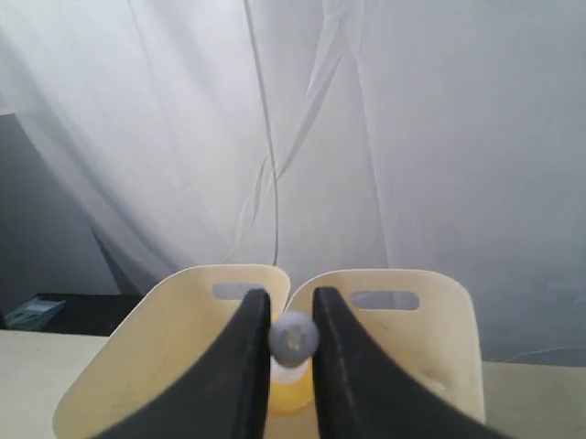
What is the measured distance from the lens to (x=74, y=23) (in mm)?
640

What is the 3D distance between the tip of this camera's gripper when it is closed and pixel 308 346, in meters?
0.020

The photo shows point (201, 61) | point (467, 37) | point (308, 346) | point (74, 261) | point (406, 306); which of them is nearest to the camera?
point (308, 346)

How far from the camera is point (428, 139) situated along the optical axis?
0.553 metres

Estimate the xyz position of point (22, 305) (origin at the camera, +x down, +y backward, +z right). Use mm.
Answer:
(286, -1243, -735)

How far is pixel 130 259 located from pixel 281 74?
67.9cm

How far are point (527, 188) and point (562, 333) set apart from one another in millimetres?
233

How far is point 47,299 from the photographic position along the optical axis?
1238 mm

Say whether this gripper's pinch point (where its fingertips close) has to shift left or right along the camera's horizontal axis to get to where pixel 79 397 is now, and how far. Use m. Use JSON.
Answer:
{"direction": "left", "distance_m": 0.199}

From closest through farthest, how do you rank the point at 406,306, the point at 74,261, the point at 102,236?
1. the point at 406,306
2. the point at 102,236
3. the point at 74,261

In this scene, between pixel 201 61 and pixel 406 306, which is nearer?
pixel 201 61

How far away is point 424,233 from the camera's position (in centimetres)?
62.1

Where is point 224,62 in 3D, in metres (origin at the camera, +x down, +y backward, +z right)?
(-0.179, -0.588, -0.087)

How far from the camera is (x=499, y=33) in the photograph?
1.542 ft

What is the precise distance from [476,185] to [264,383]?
1.722 feet

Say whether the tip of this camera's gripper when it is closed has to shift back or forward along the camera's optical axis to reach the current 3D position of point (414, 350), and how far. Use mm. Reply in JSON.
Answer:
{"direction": "forward", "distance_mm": 386}

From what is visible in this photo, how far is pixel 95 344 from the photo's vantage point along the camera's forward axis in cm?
70.9

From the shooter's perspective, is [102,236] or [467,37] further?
[102,236]

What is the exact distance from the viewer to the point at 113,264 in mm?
1110

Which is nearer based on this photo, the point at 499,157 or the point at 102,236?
the point at 499,157

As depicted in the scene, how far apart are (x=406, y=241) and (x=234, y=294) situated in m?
0.249

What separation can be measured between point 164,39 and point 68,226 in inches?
26.47

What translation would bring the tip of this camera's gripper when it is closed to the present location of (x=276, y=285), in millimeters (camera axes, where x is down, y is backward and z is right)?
(68, -406, -18)

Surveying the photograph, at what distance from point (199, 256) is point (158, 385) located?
11.49 inches

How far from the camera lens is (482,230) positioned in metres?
0.590

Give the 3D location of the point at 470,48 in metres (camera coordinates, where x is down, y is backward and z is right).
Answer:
(-0.162, -0.487, 0.191)

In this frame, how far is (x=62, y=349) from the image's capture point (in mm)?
716
